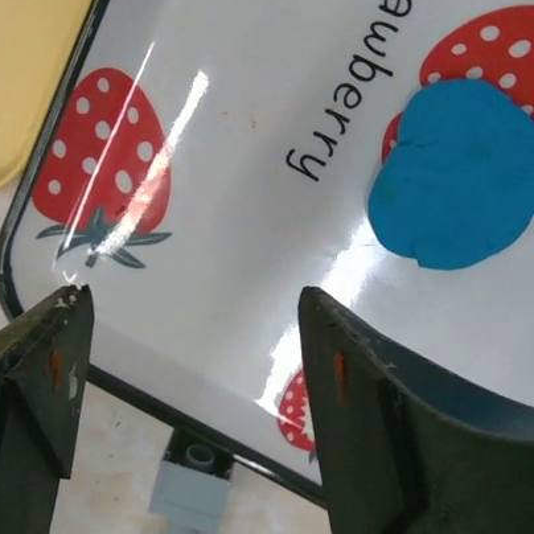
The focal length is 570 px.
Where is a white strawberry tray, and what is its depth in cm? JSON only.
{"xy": [302, 5], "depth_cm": 22.1}
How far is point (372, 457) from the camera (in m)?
0.082
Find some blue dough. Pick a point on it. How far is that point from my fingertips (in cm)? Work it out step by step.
Where the fingertips would meet: pixel (191, 299), depth ≈ 14.9 cm
Blue dough: pixel (464, 177), depth ≈ 22.0 cm
Ahead = object depth − fingertip depth = 22.0 − 14.9 = 7.1 cm
Right of the fingertips ≈ 10.4 cm
Down from the fingertips ≈ -3.7 cm
Distance = √(ahead² + right² + down²) = √(7.1² + 10.4² + (-3.7)²) = 13.1 cm
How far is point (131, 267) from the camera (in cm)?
25.7
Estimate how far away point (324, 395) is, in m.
0.112
